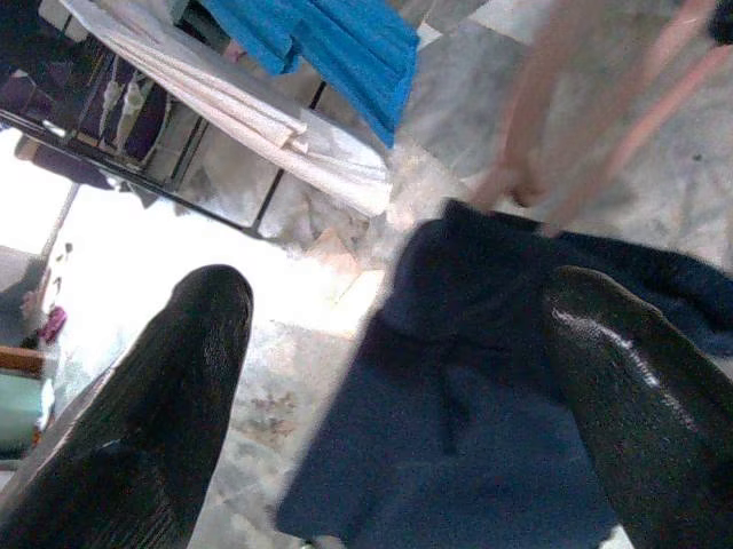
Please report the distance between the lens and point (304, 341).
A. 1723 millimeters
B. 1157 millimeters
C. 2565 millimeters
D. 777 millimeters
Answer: B.
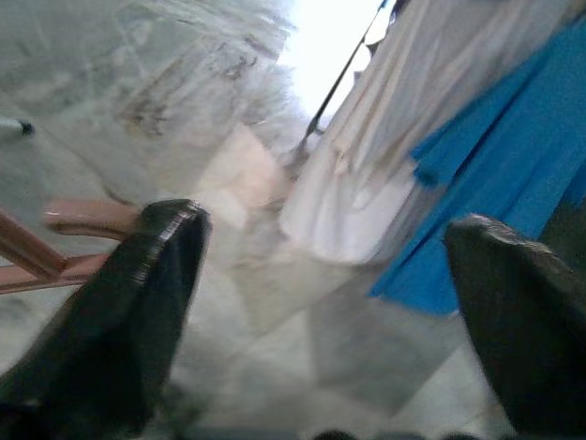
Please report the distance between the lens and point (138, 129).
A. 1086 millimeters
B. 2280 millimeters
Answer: A.
